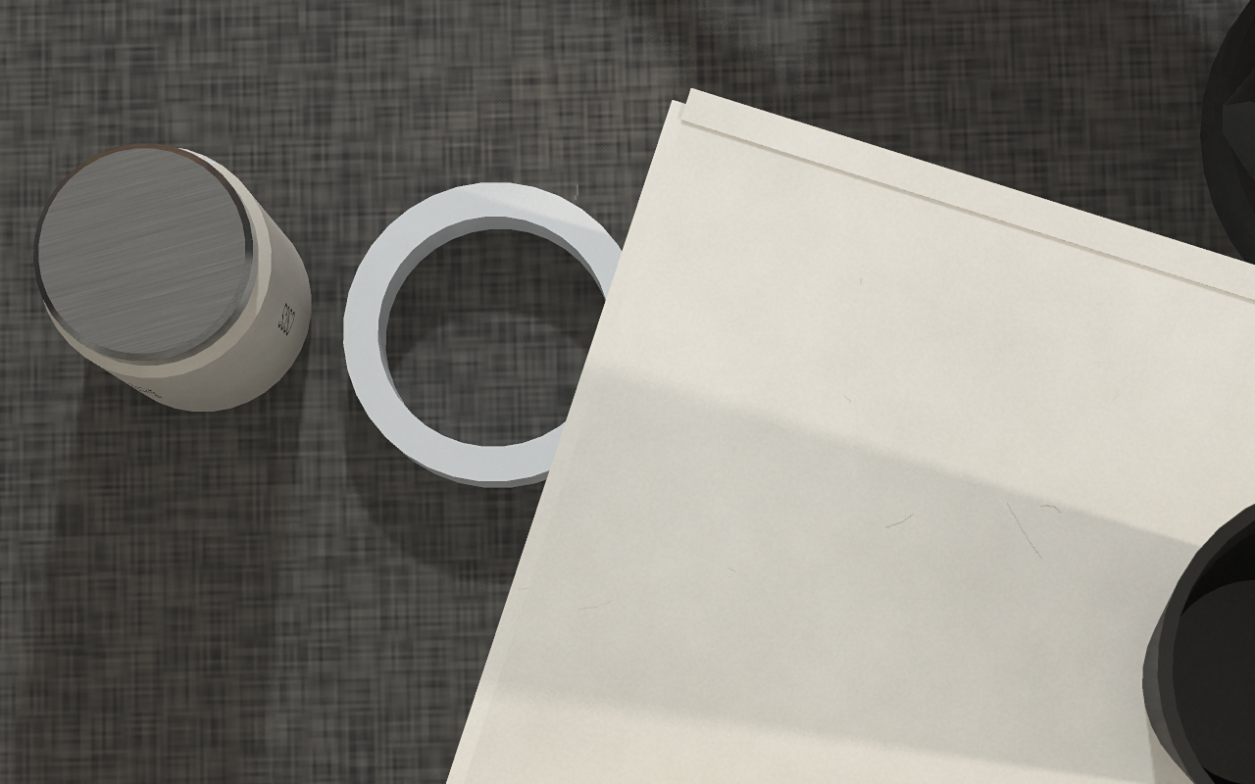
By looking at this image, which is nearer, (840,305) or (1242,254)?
(840,305)

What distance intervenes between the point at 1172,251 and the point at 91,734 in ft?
1.433

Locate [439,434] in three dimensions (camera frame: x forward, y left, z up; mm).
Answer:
(977, 61, -14)

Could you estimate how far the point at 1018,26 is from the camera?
1.012 meters

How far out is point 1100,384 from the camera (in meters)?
0.716

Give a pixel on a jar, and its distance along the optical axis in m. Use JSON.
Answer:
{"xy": [172, 277], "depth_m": 0.891}

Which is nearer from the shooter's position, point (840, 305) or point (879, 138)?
point (840, 305)

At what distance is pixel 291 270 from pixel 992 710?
33.5cm

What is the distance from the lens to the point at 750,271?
722 millimetres

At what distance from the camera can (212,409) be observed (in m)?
0.992

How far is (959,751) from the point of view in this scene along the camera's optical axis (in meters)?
0.707

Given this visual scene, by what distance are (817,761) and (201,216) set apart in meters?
0.288

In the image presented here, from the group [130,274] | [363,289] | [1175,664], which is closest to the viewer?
[1175,664]

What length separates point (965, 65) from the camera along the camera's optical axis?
1011mm

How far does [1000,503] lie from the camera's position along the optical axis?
0.713 metres

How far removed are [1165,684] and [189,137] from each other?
50.6cm

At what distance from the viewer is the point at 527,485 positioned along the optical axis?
99.8 cm

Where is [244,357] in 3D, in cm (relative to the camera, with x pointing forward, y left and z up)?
(93.2, 11.9, 1.1)
